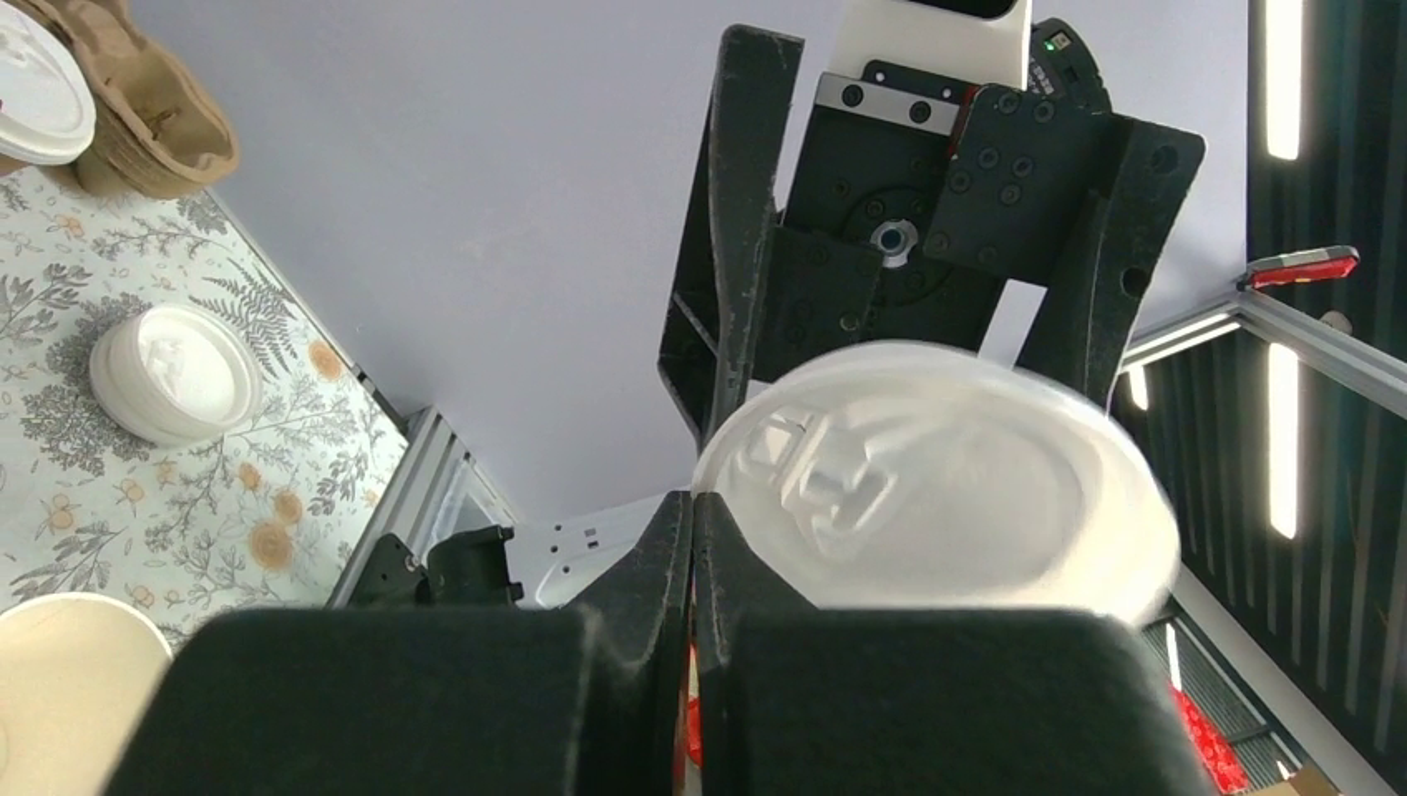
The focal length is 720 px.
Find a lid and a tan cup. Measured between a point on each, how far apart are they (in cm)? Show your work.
Lid: pixel (929, 485), depth ≈ 16.5 cm
Tan cup: pixel (85, 650), depth ≈ 33.7 cm
Gap in the image plane ≈ 36.2 cm
Depth gap = 33.7 - 16.5 = 17.2 cm
Distance = √(gap in the image plane² + depth gap²) = √(36.2² + 17.2²) = 40.1 cm
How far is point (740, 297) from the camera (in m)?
0.175
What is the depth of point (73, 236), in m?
0.481
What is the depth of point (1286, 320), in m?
0.870
